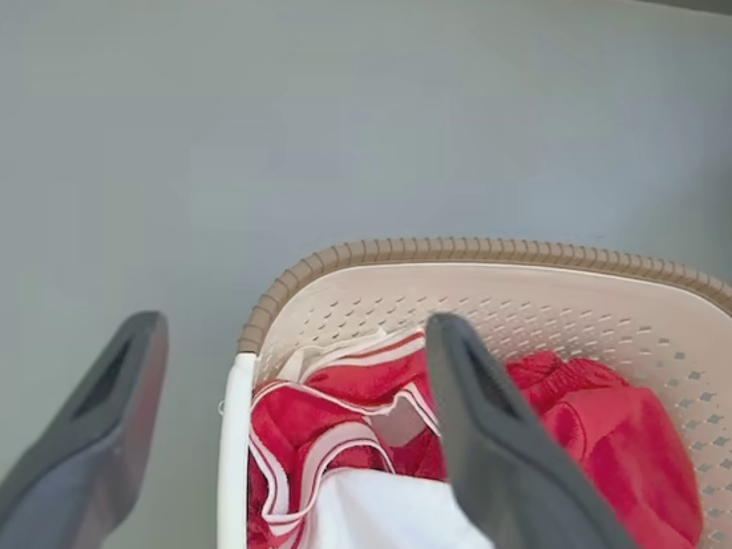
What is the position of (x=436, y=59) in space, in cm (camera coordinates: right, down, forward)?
(5.5, -17.6, 54.9)

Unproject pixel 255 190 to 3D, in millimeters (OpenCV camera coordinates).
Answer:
(-78, -59, 453)

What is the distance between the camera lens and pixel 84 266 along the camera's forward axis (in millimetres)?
395

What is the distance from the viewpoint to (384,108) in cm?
51.3

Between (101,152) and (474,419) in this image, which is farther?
(101,152)

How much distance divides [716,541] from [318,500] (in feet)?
0.708

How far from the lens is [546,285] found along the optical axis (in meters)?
0.356

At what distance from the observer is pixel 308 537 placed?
335 millimetres

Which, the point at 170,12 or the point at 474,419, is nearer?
the point at 474,419

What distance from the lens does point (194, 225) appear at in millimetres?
429

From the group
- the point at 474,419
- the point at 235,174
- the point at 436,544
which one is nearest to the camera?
the point at 474,419

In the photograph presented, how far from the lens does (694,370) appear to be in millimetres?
381

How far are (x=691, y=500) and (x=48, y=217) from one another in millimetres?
414

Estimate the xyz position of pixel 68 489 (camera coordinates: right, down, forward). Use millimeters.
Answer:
(-35, 25, 71)

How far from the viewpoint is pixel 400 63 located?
21.07 inches

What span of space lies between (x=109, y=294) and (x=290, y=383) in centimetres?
13.5

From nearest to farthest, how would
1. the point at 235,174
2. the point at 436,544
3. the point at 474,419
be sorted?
1. the point at 474,419
2. the point at 436,544
3. the point at 235,174

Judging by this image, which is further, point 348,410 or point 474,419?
point 348,410

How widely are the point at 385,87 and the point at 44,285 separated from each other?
0.299m

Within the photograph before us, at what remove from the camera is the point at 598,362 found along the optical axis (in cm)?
41.1

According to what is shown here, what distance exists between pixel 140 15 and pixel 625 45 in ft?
1.395

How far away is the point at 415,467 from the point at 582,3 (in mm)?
469

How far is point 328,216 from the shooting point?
462 millimetres
